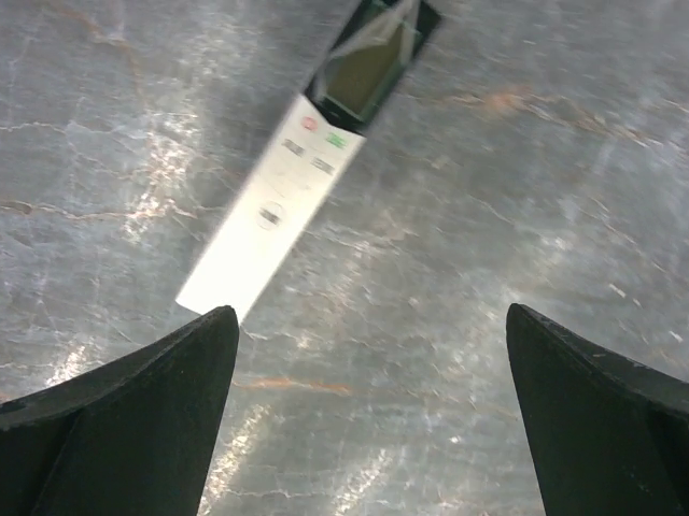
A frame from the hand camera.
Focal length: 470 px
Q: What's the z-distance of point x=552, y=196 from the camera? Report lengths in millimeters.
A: 222 millimeters
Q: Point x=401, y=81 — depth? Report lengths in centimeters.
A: 19.4 centimeters
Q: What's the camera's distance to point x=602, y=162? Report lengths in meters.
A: 0.218 meters
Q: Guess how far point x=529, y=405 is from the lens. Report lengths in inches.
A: 4.9 inches
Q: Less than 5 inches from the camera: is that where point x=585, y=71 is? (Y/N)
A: N
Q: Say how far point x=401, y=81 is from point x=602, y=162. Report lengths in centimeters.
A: 10.8 centimeters
